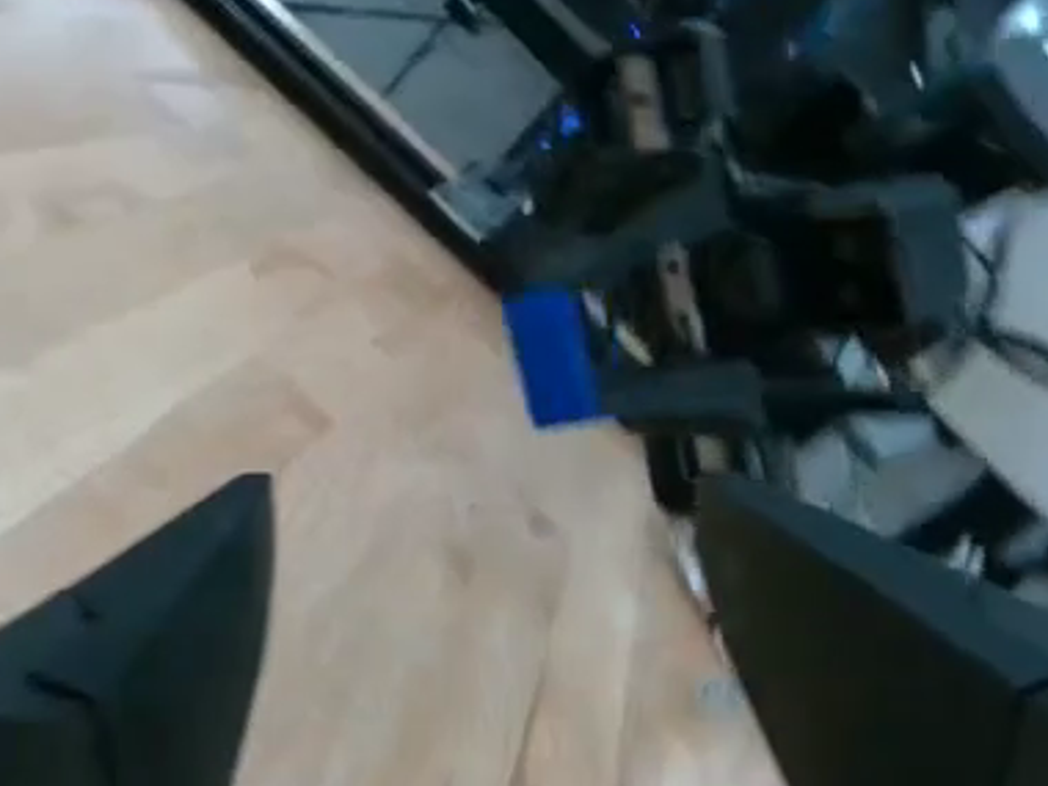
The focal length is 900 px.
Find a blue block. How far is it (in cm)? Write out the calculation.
Position in the image: (541, 313)
Endpoints: (536, 290), (572, 423)
Apparent size = sqrt((572 - 536)**2 + (423 - 290)**2) = 138 px
True size ~ 3.6 cm
Distance from the camera = focal length * true size / apparent size = 900 * 3.6 / 138 = 23.5 cm
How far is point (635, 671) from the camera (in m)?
0.441
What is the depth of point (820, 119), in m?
0.381
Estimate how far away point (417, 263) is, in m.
0.615
